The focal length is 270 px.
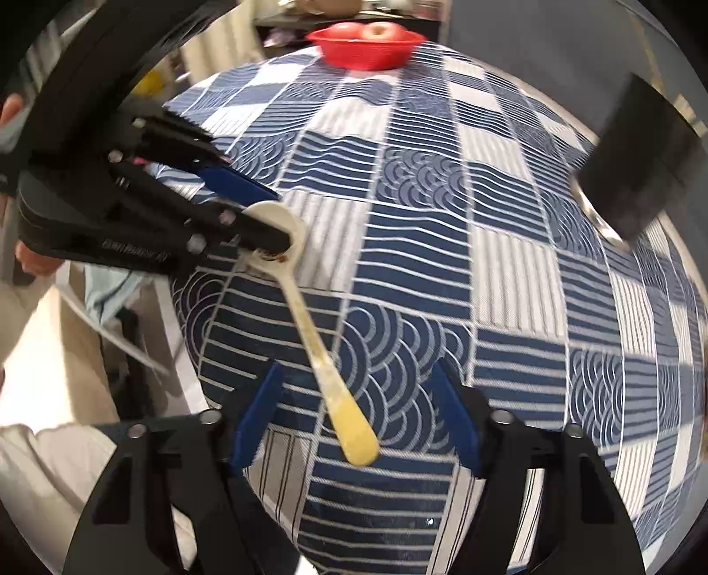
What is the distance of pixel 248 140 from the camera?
21.8 centimetres

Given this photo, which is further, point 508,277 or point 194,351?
point 508,277

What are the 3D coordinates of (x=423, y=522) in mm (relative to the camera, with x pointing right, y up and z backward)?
(35, -115, -98)

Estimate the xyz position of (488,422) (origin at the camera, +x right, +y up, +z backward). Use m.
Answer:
(0.044, -0.041, -0.073)

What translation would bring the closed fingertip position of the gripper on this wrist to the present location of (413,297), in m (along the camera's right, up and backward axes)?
(0.032, 0.034, -0.021)

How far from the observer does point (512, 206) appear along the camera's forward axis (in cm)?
18.4

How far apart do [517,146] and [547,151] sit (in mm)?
54

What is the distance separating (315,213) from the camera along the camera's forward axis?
6.88 inches

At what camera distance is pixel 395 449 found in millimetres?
116

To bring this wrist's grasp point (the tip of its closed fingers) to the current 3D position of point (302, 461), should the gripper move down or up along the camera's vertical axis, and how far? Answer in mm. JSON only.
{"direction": "down", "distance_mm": 45}

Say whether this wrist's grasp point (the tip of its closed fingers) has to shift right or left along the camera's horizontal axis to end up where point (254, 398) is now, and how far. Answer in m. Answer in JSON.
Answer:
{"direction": "left", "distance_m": 0.035}

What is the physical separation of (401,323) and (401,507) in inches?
3.87

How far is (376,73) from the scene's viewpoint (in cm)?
29.5

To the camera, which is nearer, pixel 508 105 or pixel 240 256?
pixel 240 256

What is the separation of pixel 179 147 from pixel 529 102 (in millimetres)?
498

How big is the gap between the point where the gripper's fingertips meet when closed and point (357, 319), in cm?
2.7

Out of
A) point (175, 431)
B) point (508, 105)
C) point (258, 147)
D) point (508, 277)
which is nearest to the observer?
point (175, 431)

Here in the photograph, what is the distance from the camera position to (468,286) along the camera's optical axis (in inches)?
6.04

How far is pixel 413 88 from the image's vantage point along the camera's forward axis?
272mm

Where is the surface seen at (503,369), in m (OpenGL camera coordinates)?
(0.084, -0.043, -0.132)

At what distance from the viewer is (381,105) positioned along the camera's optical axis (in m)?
0.25

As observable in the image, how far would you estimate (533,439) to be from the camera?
0.200 ft

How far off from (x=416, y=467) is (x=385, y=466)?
1.6 cm

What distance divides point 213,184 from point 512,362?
8.08 inches

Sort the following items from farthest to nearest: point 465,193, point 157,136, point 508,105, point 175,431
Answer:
1. point 508,105
2. point 465,193
3. point 157,136
4. point 175,431

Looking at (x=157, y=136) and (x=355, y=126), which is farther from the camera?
(x=355, y=126)

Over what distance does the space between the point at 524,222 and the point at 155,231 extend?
22.9 centimetres
